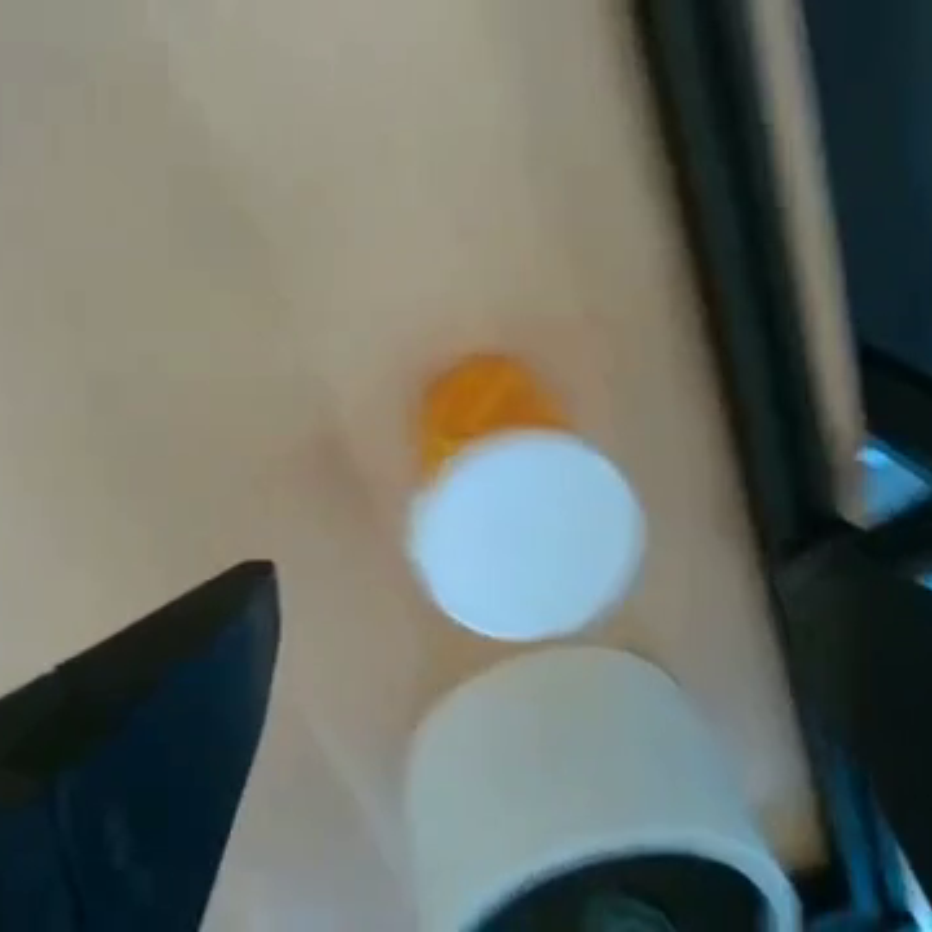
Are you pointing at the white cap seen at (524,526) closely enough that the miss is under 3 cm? Yes
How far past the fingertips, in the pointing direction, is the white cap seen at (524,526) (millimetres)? 54 mm
